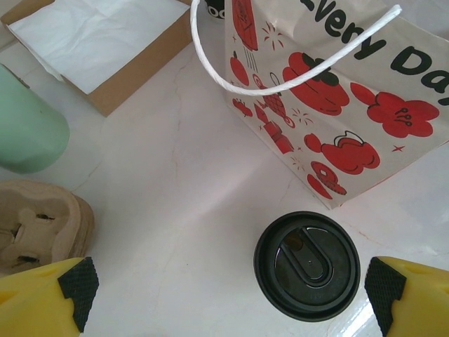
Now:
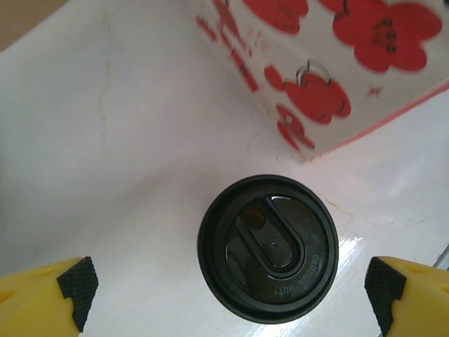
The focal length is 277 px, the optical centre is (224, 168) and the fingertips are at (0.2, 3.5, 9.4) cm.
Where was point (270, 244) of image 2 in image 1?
[307, 262]
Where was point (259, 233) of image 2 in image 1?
[298, 254]
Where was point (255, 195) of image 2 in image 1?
[295, 226]
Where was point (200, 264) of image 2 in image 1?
[256, 274]
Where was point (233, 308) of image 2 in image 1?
[280, 307]
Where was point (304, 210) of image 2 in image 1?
[331, 237]
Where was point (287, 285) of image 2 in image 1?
[320, 292]
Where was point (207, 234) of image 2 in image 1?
[261, 252]
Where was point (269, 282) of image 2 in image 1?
[306, 289]
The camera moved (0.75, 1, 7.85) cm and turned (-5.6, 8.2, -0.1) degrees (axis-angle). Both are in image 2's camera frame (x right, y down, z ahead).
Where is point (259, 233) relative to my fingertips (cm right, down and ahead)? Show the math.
In image 1: (298, 254)
Lens distortion: small, but the parallax is too slight for a reliable depth
Estimated depth ≈ 16.2 cm
Right of the camera = (x - centre x) × depth / focal length = (259 - 224) × 16.2 / 277 = 2.0 cm
Down from the camera = (y - centre y) × depth / focal length = (233 - 168) × 16.2 / 277 = 3.8 cm
From the fingertips = (right, down, depth) - fingertips = (2.0, 3.8, 16.2) - (0.2, 3.5, 9.4) = (1.8, 0.3, 6.8) cm
If I closed now, would that point be between the fingertips? no
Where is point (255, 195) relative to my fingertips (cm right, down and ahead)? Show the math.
In image 1: (295, 226)
Lens distortion: small
With the camera's turn undone = (295, 226) rotated by (5.6, -8.2, 0.1) degrees = (253, 197)
Disparity in x = 253 - 255 = -2 px, too small to triangulate
Estimated depth ≈ 16.5 cm
Right of the camera = (x - centre x) × depth / focal length = (255 - 224) × 16.5 / 277 = 1.8 cm
Down from the camera = (y - centre y) × depth / focal length = (195 - 168) × 16.5 / 277 = 1.6 cm
From the fingertips = (right, down, depth) - fingertips = (1.8, 1.6, 16.5) - (0.2, 3.5, 9.4) = (1.6, -1.9, 7.1) cm
If I closed now, would that point be between the fingertips? no
